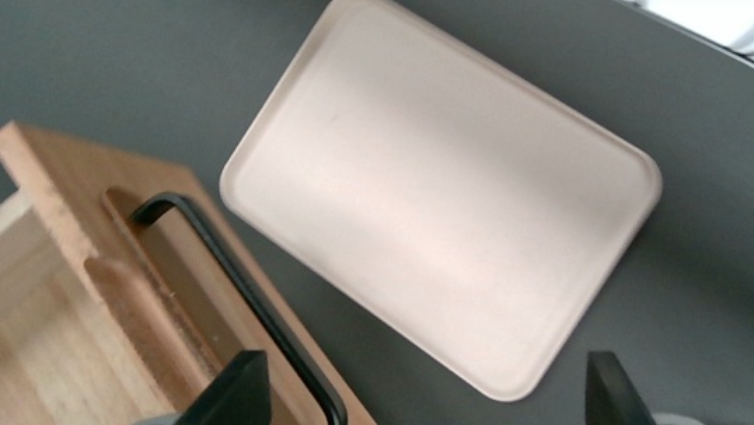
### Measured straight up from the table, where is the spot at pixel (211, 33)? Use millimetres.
Around 0 millimeters

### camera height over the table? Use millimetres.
Around 526 millimeters

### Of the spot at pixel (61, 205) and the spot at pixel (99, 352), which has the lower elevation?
The spot at pixel (99, 352)

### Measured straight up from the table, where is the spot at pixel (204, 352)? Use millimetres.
Around 282 millimeters

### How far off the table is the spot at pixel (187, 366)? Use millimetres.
Around 291 millimeters

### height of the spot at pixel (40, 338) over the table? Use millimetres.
Around 201 millimeters

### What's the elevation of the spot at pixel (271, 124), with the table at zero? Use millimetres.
Around 0 millimeters

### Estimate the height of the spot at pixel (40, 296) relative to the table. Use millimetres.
Around 206 millimeters

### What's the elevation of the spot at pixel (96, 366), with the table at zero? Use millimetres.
Around 202 millimeters

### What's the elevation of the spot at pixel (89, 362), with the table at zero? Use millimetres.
Around 202 millimeters

